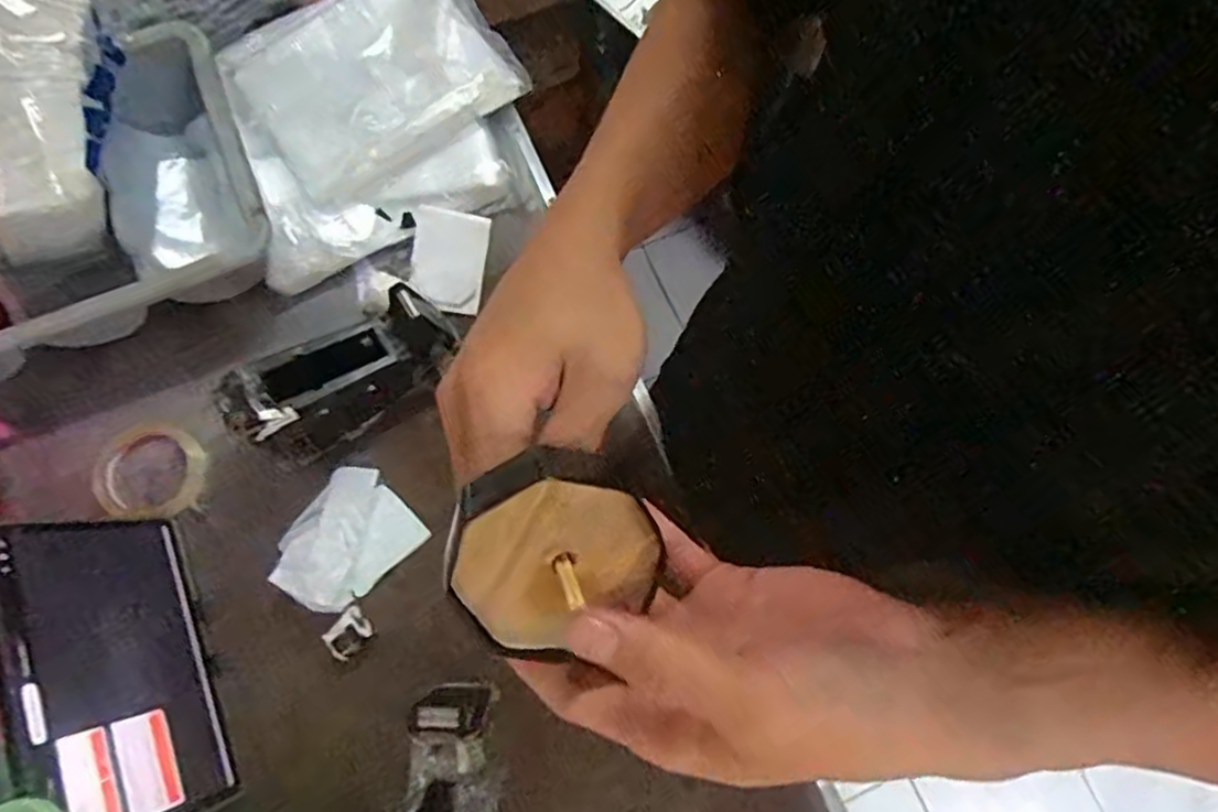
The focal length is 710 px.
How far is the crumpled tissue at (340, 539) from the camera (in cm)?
64.5
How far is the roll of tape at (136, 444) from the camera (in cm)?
69.4
